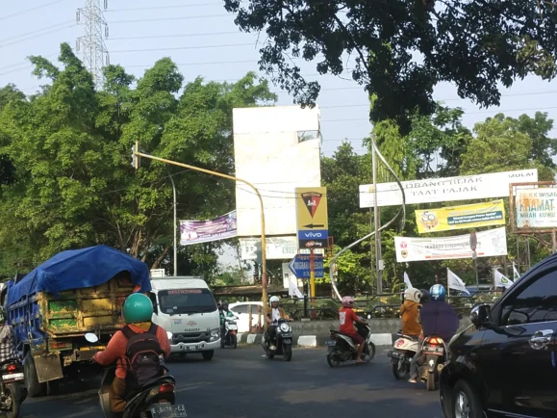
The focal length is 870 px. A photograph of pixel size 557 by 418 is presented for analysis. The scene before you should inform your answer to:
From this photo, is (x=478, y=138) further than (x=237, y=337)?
Yes

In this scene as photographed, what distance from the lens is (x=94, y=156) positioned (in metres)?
35.8

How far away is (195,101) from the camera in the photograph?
37.4m

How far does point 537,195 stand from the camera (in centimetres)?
3406

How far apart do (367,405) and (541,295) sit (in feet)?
15.6

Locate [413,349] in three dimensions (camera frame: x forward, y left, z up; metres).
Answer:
(13.78, -2.14, -2.23)

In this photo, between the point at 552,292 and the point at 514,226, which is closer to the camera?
the point at 552,292

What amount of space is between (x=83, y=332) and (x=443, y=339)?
5.53 meters

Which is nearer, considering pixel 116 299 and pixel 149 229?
pixel 116 299

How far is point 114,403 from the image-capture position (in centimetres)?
754

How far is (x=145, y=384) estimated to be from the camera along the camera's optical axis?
7276 millimetres

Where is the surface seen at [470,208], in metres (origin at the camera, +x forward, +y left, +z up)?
(37.69, -8.35, 0.02)

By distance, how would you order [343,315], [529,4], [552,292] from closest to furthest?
1. [552,292]
2. [529,4]
3. [343,315]

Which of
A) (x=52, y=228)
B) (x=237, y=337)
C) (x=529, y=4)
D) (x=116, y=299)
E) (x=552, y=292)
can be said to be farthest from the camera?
(x=52, y=228)

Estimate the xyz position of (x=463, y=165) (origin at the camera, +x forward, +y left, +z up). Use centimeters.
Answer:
(4572, -972, 230)

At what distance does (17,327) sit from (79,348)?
2378mm

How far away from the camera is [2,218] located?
1467 inches

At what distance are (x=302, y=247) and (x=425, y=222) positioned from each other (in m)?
12.1

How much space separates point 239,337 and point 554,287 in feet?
81.8

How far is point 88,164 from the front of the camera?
36.3 metres

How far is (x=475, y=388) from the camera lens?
737cm

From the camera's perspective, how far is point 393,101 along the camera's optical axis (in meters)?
11.2

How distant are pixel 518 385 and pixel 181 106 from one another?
32.1m
